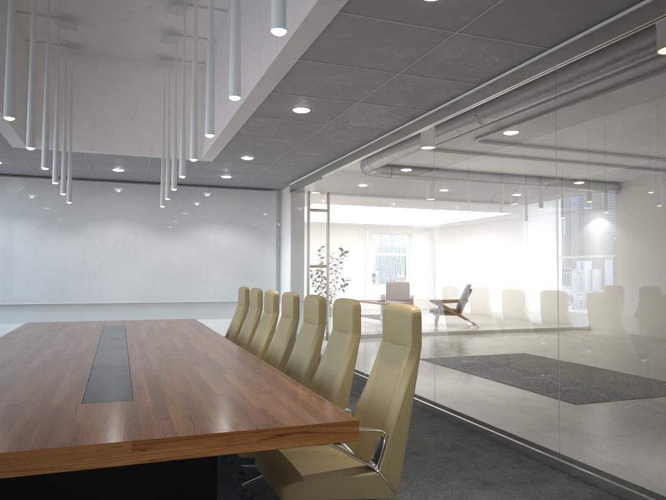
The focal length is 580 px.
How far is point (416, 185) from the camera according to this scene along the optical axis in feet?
23.3

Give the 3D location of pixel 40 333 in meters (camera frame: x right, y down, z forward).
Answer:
(-3.36, 0.96, 6.64)

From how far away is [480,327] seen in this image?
228 inches

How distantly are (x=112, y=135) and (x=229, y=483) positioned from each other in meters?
6.48

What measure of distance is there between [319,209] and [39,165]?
506 centimetres

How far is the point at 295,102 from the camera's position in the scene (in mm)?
6429

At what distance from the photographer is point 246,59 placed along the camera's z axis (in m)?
6.24

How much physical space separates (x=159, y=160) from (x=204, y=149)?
103cm

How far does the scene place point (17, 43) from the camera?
25.7 ft

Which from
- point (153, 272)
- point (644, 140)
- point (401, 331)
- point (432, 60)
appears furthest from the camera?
point (153, 272)

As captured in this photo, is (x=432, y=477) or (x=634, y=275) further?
(x=432, y=477)

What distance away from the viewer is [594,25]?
4.39m

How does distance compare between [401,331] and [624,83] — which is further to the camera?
[624,83]

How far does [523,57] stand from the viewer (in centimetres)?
506

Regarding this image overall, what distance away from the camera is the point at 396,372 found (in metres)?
3.67

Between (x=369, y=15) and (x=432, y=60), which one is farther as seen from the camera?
(x=432, y=60)

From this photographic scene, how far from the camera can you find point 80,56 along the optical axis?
29.4ft

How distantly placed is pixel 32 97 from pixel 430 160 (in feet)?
13.7

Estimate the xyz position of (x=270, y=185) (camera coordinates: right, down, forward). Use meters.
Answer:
(-1.35, -1.40, 12.51)

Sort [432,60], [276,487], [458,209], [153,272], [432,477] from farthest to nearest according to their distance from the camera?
[153,272], [458,209], [432,60], [432,477], [276,487]

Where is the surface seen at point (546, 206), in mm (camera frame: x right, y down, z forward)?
(1828, -371, 4949)

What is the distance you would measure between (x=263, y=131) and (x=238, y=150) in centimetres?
131

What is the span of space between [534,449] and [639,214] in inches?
88.4
